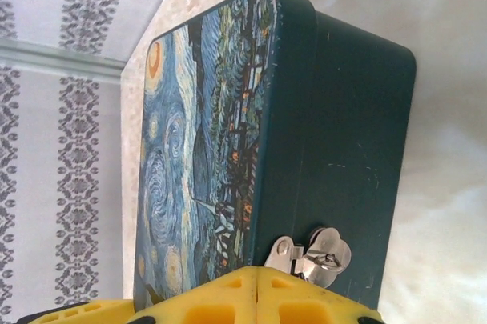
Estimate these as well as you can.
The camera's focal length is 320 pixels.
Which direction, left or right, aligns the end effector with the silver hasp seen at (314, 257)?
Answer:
right
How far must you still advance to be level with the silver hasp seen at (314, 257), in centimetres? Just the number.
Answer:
1.5
